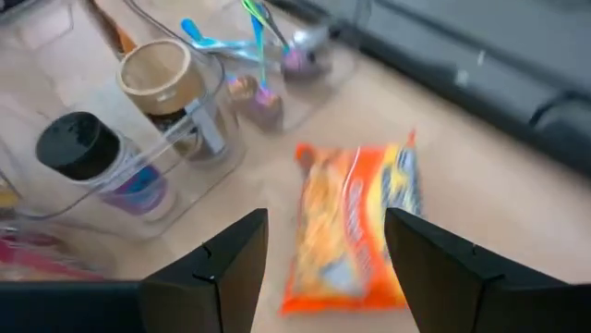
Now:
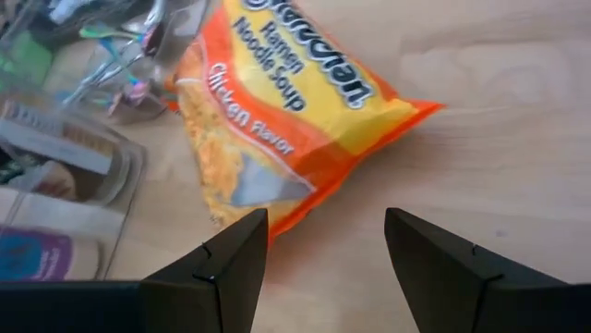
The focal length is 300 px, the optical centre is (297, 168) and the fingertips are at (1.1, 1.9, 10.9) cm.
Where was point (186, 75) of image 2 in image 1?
[334, 169]
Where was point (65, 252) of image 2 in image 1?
[162, 193]
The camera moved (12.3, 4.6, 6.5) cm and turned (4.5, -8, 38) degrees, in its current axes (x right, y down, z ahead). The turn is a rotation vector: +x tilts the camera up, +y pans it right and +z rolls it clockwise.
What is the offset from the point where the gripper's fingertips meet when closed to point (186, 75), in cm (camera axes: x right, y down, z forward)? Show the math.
Same point in image 1: (334, 169)
Lens distortion: small
Corrected for the turn = (334, 169) rotated by (-4.5, 8, -38) degrees = (375, 154)
Parallax in x = 375 - 186 = 189 px
Pixels from centre = 375 - 297 = 78 px
Depth = (focal length × move right - pixels from centre × move ahead) / parallax = (300 × 12.3 - 78 × 6.5) / 189 = (3690 - 507) / 189 = 3183 / 189 = 16.8 cm
Right of the camera = (x - centre x) × depth / focal length = (186 - 297) × 16.8 / 300 = -6.2 cm
Down from the camera = (y - centre y) × depth / focal length = (75 - 168) × 16.8 / 300 = -5.2 cm
Offset = (right, down, depth) - fingertips = (-6.2, -5.2, 16.8) - (1.1, 1.9, 10.9) = (-7.3, -7.1, 5.9) cm
Between the fingers? no
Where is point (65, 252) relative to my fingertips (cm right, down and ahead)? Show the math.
Same point in image 1: (162, 193)
Lens distortion: small
Corrected for the turn = (162, 193) rotated by (-4.5, 8, -38) degrees = (254, 277)
Parallax in x = 254 - 65 = 189 px
Pixels from centre = 254 - 297 = -43 px
Depth = (focal length × move right - pixels from centre × move ahead) / parallax = (300 × 12.3 - (-43) × 6.5) / 189 = (3690 - (-279.5)) / 189 = 3969.5 / 189 = 21.0 cm
Right of the camera ≈ -16.5 cm
Down from the camera ≈ 6.0 cm
Offset = (right, down, depth) - fingertips = (-16.5, 6.0, 21.0) - (1.1, 1.9, 10.9) = (-17.6, 4.1, 10.1) cm
Between the fingers? no
